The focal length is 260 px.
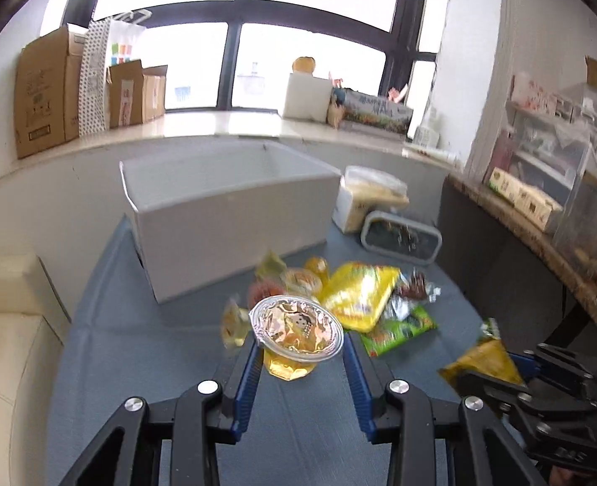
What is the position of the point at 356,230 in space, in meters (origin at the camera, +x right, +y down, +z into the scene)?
(0.105, -0.025, 0.463)

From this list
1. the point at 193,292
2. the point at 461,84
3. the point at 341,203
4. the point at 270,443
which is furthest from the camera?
the point at 461,84

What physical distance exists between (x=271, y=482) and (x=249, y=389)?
0.136 m

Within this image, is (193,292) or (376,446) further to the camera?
(193,292)

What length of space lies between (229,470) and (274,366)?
0.128 meters

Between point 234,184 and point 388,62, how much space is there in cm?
101.9

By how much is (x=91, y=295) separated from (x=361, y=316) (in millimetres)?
336

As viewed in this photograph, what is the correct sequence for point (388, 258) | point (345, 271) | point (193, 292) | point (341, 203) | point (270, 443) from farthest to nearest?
point (341, 203)
point (388, 258)
point (345, 271)
point (193, 292)
point (270, 443)

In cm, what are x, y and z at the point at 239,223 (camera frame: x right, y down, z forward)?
(-6.8, -2.3, 29.2)

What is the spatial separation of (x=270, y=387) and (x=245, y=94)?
1.063 metres

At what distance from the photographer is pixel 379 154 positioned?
1.966ft

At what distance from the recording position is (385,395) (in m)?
0.071

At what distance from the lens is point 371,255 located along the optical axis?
417mm

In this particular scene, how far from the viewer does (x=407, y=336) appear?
0.258 metres

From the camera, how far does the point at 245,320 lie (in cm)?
23.1

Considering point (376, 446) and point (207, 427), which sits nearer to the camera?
point (207, 427)

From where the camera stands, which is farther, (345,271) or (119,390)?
(345,271)

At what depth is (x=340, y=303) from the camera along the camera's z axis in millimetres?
276

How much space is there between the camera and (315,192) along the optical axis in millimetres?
352

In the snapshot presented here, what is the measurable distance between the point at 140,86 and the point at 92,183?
344mm

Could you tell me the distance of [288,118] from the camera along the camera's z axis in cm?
84.5

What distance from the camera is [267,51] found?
843 millimetres

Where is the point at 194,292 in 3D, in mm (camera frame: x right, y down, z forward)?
(-126, 57, 291)
